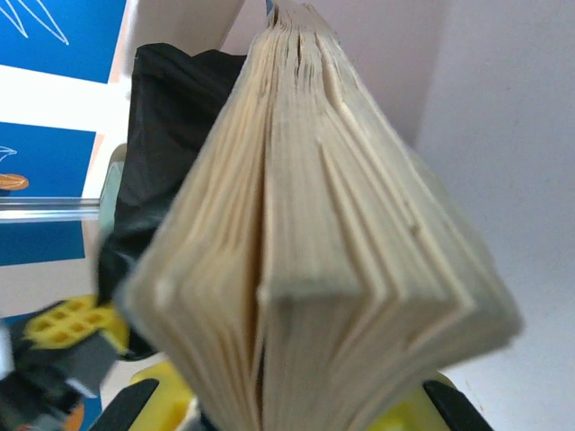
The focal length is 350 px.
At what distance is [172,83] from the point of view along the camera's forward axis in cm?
39.6

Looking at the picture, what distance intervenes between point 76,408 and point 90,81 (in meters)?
0.497

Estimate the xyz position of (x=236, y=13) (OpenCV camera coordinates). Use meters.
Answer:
(-0.069, -0.289, 0.503)

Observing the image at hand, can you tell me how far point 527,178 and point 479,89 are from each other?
0.068 meters

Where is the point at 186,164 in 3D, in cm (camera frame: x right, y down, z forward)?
(-10.6, -5.3, 38.0)

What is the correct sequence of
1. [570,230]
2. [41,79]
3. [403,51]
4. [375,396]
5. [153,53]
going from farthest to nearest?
[41,79] → [153,53] → [403,51] → [570,230] → [375,396]

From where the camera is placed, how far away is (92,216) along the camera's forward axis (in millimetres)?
864

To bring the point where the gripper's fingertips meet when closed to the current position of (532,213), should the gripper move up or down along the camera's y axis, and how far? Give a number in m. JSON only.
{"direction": "up", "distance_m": 0.035}

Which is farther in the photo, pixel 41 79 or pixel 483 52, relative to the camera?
pixel 41 79

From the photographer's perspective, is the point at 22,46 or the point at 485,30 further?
the point at 22,46

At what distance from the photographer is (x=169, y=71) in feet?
1.299

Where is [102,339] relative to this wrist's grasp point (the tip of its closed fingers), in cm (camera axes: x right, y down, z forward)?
(-12.6, 5.2, 14.6)

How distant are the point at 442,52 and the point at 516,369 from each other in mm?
220

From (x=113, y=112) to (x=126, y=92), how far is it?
57 millimetres

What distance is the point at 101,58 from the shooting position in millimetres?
528

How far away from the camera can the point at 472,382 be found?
241 millimetres

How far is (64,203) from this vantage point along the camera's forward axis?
82.5 cm

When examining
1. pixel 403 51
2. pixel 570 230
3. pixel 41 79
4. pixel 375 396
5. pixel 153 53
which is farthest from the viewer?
pixel 41 79

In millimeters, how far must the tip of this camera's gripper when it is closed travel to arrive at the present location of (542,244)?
189

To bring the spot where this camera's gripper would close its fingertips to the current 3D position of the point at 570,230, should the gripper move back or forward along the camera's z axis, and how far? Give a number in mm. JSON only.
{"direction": "forward", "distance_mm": 102}

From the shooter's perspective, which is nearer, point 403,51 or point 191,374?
point 191,374

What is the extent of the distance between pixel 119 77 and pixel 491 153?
0.557 metres

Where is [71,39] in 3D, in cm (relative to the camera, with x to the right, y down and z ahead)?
(-29.8, -24.5, 48.7)

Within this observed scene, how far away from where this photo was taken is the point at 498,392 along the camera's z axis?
0.228 metres

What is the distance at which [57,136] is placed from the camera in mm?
644

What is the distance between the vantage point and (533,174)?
0.688 feet

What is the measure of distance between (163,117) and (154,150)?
4.0 centimetres
